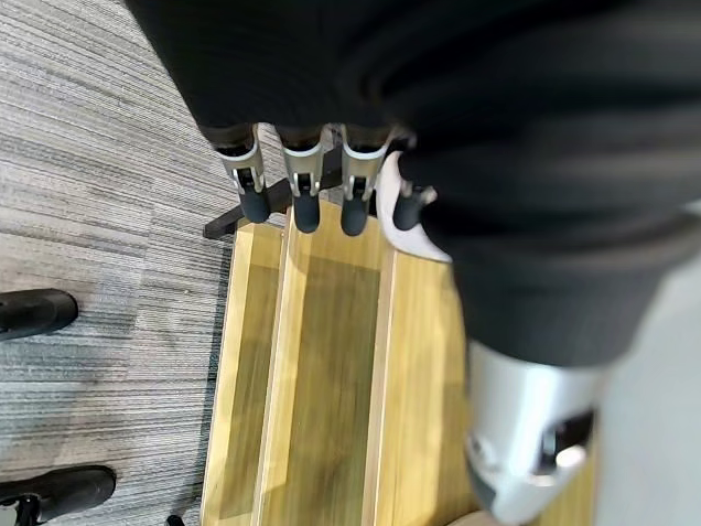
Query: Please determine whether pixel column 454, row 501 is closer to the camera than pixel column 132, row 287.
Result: yes
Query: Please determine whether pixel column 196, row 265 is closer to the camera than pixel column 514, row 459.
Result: no
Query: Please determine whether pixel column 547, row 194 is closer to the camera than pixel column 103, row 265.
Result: yes
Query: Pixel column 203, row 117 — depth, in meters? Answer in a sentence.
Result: Pixel column 203, row 117 sits 0.077 m from the camera.
